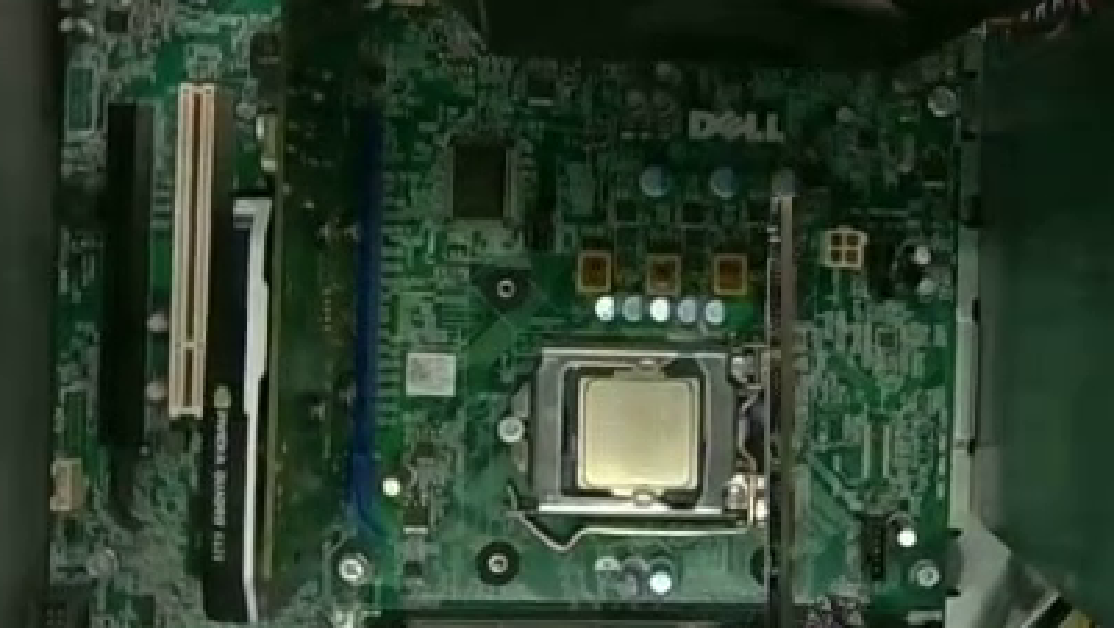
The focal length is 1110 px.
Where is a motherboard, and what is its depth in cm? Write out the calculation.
Location: (415, 373)
Opposite edges: (56, 374), (952, 430)
Size in pixels = √((952 − 56)² + (430 − 374)²) = 898 px
Actual size ≈ 24.5 cm
Depth = focal length × actual size / size in pixels = 1110 × 24.5 / 898 = 30.3 cm
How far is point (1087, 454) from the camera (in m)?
0.24
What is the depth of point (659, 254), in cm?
29.7
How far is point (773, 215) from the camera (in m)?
0.30
